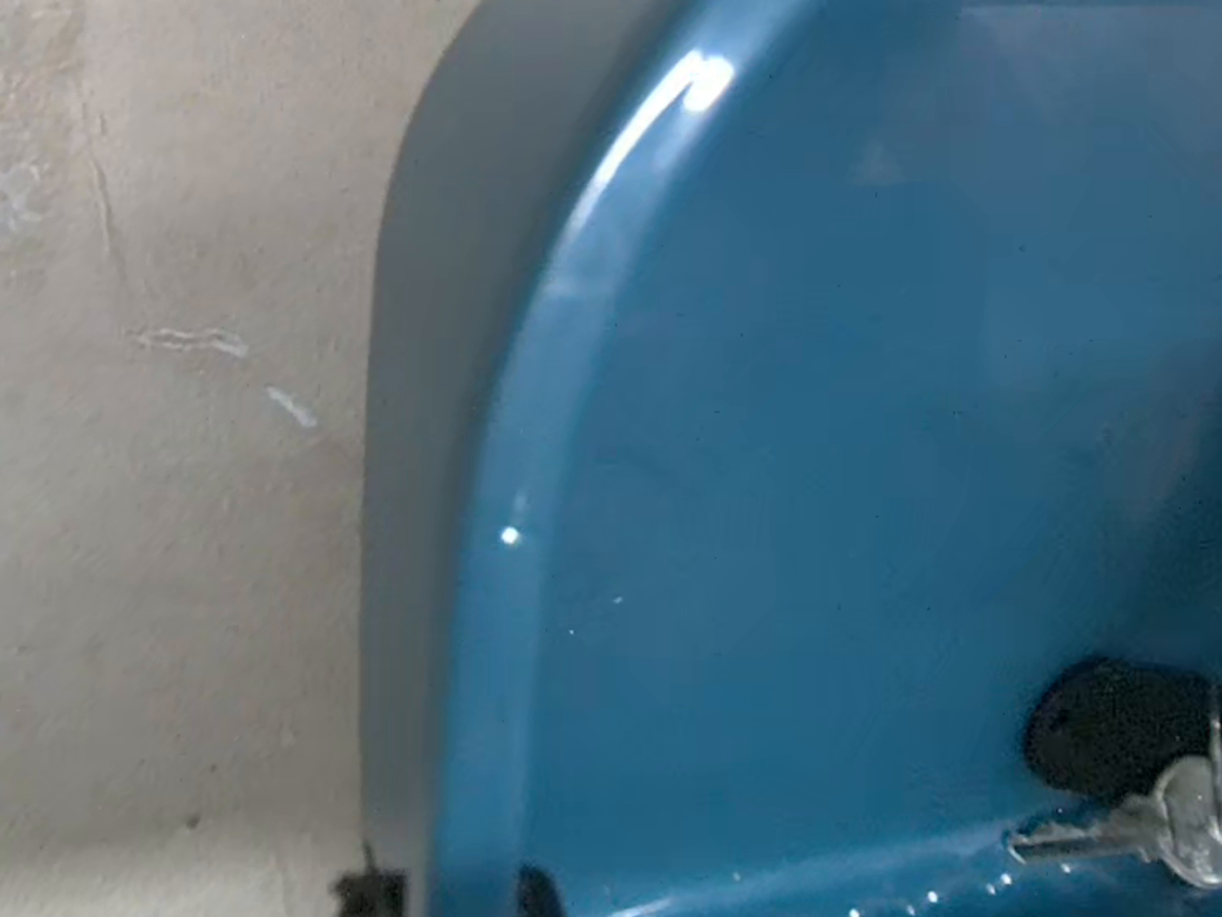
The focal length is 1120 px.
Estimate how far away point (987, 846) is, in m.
0.187
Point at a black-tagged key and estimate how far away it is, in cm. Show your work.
Location: (1113, 728)
Edge pixels: (1111, 658), (1155, 782)
Size in pixels = √((1155 - 1111)² + (782 - 658)²) = 132 px
Physical size ≈ 2.2 cm
Depth = focal length × physical size / size in pixels = 1120 × 2.2 / 132 = 18.7 cm
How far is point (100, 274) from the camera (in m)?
0.180
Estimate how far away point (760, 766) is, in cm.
16.9
